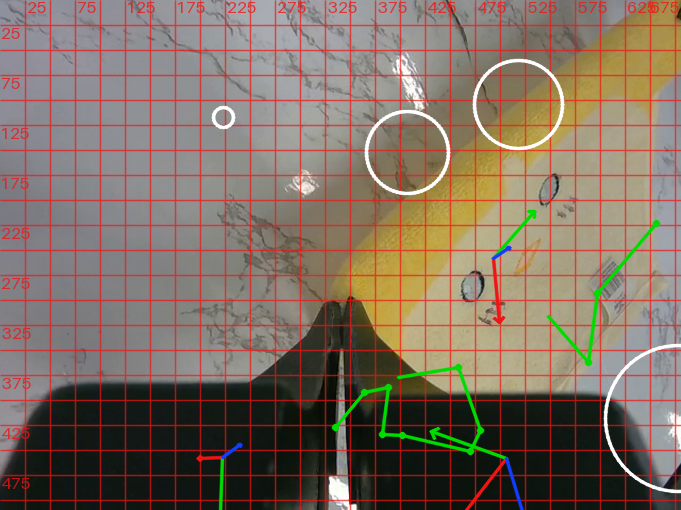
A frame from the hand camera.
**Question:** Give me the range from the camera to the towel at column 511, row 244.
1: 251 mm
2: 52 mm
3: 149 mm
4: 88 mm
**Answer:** 1

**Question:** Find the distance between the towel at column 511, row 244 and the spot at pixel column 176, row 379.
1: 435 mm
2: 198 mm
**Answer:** 2

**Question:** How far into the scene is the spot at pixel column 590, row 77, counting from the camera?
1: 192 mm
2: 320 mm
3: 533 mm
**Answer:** 1

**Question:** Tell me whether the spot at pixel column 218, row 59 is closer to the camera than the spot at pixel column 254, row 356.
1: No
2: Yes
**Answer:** 2

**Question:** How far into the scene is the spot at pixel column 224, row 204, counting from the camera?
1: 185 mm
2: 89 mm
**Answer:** 1

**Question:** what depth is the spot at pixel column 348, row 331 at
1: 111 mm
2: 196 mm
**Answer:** 1

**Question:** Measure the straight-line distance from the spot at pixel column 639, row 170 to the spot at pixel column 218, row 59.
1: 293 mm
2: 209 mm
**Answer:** 1

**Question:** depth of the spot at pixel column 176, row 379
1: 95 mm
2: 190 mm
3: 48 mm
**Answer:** 2

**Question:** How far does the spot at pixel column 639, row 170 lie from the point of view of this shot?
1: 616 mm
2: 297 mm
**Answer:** 2

